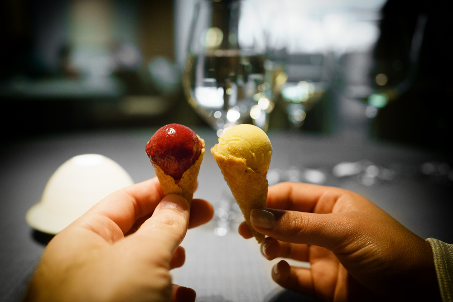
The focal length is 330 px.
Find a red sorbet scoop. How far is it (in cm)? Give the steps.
Position in the image: (174, 149)
Edges: (148, 156), (200, 141)
Apparent span = √((200 − 148)² + (156 − 141)²) = 54 px
Actual span ≈ 3.4 cm
Distance from the camera = focal length × actual span ÷ apparent span = 330 × 3.4 ÷ 54 = 20.8 cm
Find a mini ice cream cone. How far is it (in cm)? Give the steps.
Position in the image: (244, 186)
Edges: (217, 144), (264, 237)
Apparent span = √((264 − 217)² + (237 − 144)²) = 104 px
Actual span ≈ 7.0 cm
Distance from the camera = focal length × actual span ÷ apparent span = 330 × 7.0 ÷ 104 = 22.2 cm
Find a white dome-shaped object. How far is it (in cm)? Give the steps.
Position in the image: (76, 191)
Edges: (29, 224), (117, 163)
Apparent span = √((117 − 29)² + (224 − 163)²) = 107 px
Actual span ≈ 9.6 cm
Distance from the camera = focal length × actual span ÷ apparent span = 330 × 9.6 ÷ 107 = 29.6 cm
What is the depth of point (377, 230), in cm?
20.7
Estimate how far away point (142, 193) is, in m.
0.246
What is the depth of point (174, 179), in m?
0.212
